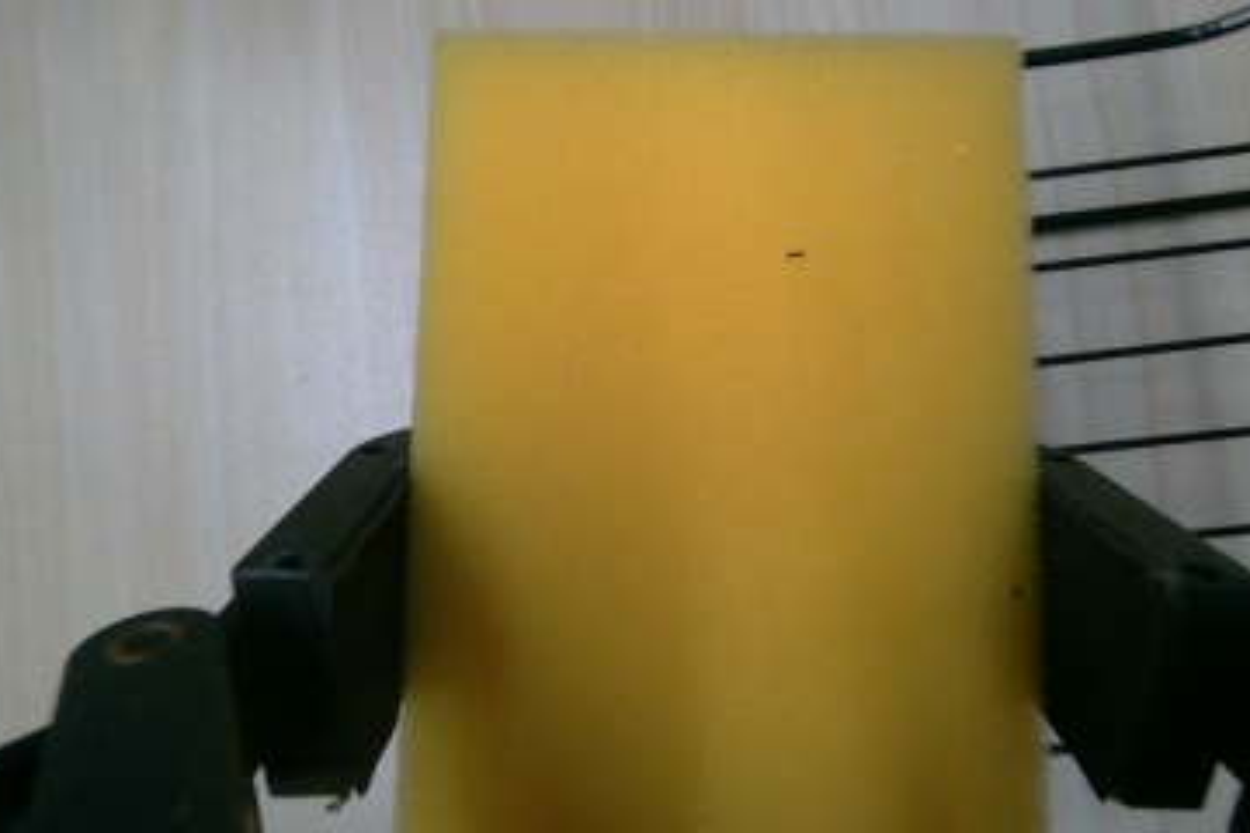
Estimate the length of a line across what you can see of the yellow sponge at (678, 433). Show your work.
Actual span ≈ 6.7 cm
Opposite edges: (418, 433), (1029, 433)
Span in pixels = 1029 − 418 = 611 px
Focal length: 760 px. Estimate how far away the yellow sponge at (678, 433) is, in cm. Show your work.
Distance = focal length × actual span / span in pixels = 760 × 6.7 / 611 = 8.3 cm
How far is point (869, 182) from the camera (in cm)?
8.3
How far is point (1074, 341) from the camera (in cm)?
17.4
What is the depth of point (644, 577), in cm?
8.0
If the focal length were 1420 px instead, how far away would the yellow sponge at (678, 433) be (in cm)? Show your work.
Distance = focal length × actual span / span in pixels = 1420 × 6.7 / 611 = 15.6 cm
